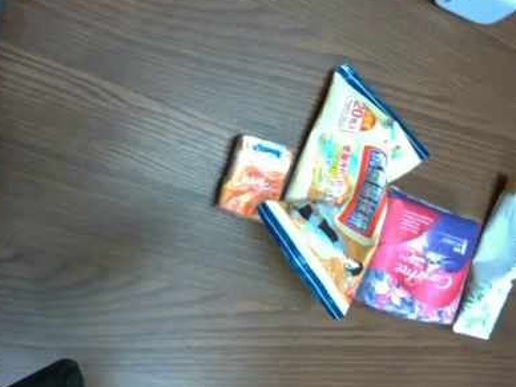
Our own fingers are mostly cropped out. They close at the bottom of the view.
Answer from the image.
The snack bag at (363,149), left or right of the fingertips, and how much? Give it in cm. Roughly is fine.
Right 6 centimeters

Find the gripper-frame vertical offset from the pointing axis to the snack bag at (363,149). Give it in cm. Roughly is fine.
Down 5 centimeters

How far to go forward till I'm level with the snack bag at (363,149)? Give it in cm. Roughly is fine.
35 centimeters

